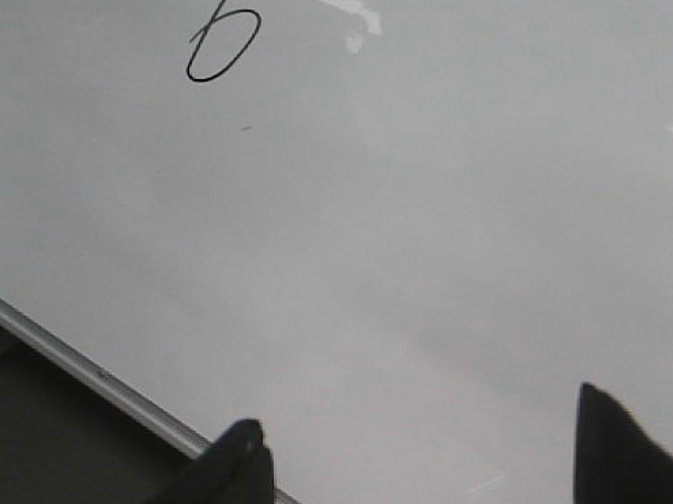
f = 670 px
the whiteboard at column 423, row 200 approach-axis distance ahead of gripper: 259 millimeters
